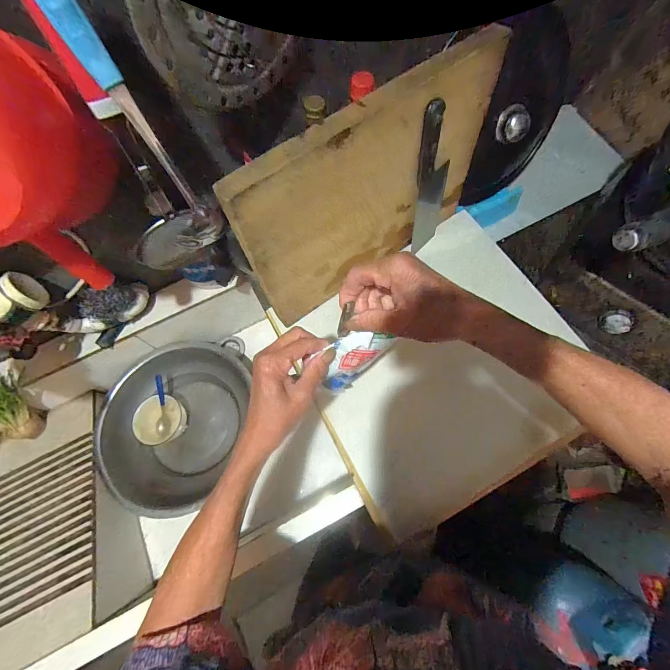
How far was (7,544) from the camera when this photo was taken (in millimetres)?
635

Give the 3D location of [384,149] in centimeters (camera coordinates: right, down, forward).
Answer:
(6.8, -25.7, 45.9)

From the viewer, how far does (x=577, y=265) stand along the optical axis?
0.670 m

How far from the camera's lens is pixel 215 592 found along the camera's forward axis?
31.7 centimetres

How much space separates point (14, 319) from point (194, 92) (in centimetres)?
44.0

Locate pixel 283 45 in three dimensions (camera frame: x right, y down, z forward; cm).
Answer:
(-6.5, -36.4, 41.7)

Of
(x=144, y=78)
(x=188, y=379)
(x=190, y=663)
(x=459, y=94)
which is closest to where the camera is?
(x=190, y=663)

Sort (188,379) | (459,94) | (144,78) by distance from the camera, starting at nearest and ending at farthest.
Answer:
(144,78), (459,94), (188,379)

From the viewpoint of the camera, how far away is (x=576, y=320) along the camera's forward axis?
687 millimetres

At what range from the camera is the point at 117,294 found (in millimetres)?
611

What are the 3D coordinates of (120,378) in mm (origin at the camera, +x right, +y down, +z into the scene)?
(-487, 99, 755)

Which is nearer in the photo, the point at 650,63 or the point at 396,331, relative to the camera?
the point at 396,331

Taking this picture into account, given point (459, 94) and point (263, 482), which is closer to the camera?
point (459, 94)

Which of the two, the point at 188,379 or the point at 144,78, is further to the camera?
the point at 188,379

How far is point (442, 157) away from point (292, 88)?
25.9 cm

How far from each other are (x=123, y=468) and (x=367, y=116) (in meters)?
0.830

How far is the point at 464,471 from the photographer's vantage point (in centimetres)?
55.2

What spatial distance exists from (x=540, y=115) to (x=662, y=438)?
709 millimetres

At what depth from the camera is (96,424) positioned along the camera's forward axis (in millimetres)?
729

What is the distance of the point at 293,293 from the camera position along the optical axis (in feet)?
1.897

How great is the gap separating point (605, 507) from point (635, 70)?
116.9cm

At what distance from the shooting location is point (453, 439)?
574 mm

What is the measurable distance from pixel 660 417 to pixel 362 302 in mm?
247
